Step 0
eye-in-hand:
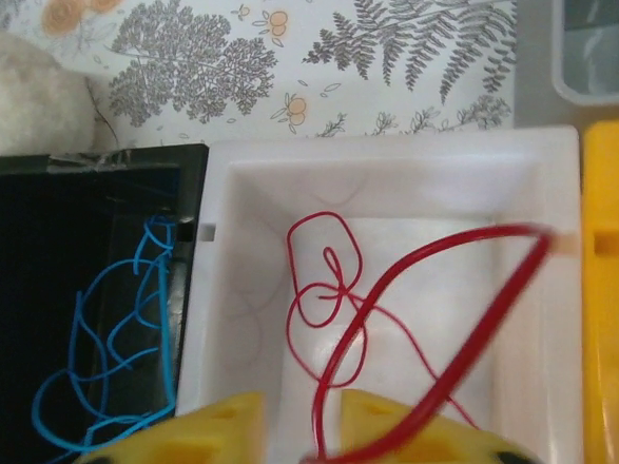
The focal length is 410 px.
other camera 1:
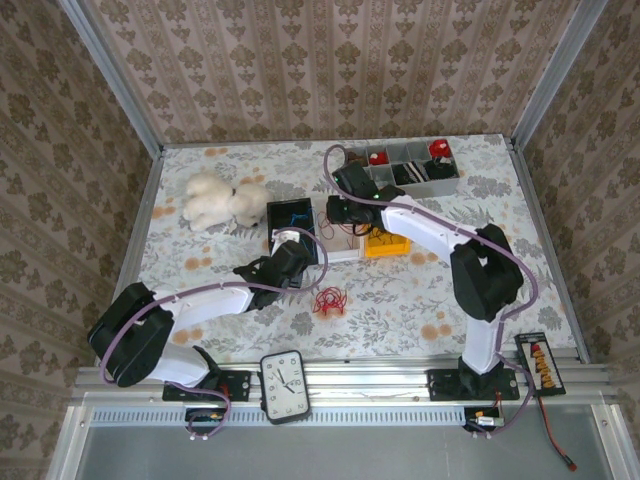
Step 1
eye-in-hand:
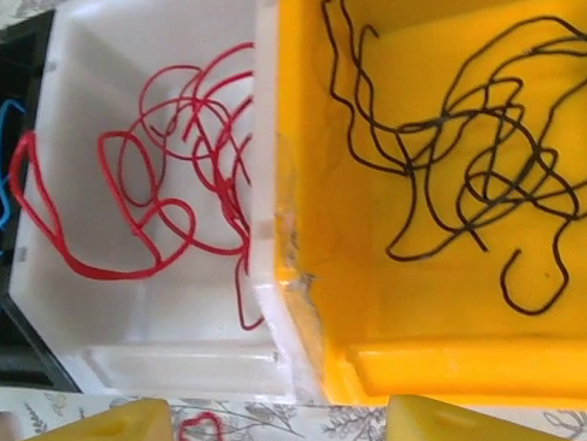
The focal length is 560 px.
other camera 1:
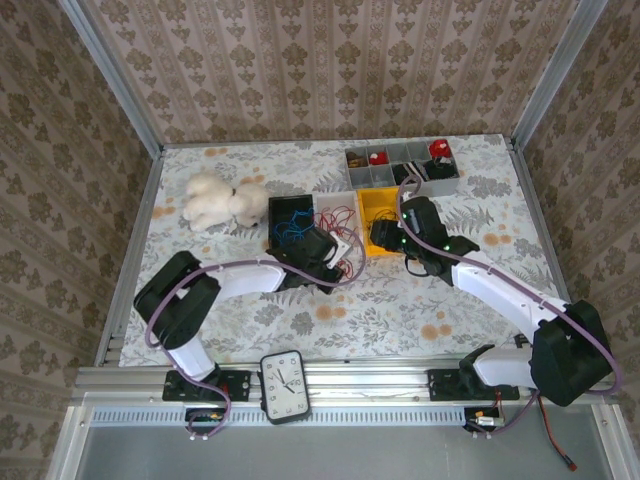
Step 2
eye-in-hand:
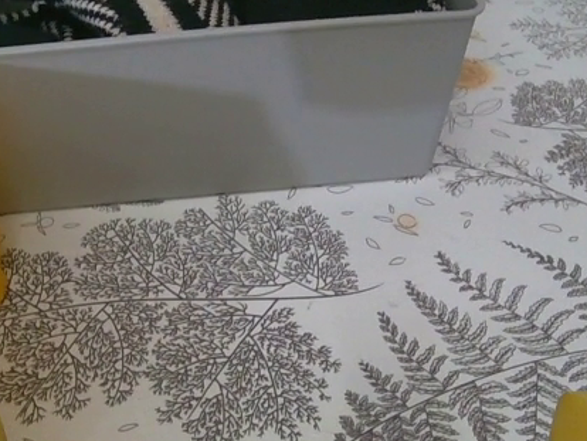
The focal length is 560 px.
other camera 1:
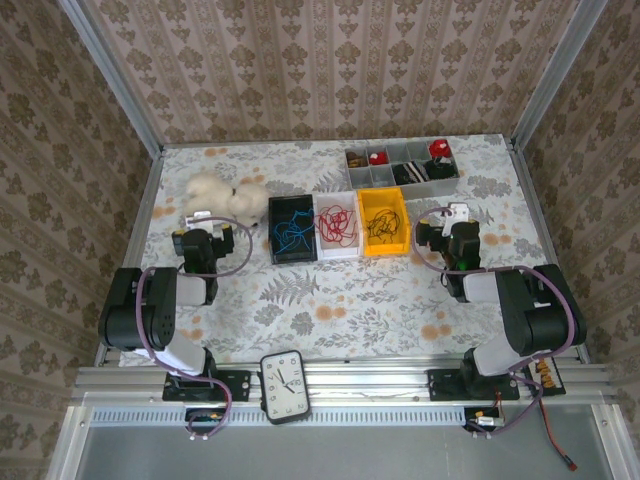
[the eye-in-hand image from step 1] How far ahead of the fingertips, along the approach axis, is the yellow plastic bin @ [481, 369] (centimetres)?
6.5
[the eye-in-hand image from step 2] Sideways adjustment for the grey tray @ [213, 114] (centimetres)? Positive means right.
-2.1
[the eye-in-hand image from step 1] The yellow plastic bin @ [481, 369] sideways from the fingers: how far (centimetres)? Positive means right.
+6.4
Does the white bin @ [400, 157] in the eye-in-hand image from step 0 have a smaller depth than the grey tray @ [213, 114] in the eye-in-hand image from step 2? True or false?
true
